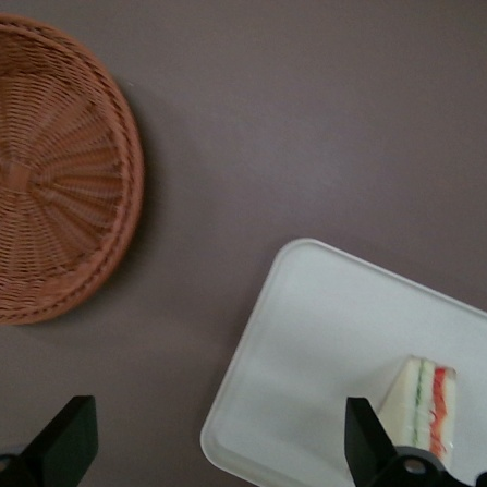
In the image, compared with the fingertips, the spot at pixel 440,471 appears lower.
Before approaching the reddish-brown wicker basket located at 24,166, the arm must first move 22.9 centimeters left and 11.0 centimeters up.
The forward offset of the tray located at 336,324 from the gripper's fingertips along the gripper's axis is 26.7 centimeters.
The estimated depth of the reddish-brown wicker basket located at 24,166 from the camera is 44.2 centimeters.
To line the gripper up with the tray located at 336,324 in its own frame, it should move 9.6 centimeters right and 5.1 centimeters down.
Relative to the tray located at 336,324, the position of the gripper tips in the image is lower.
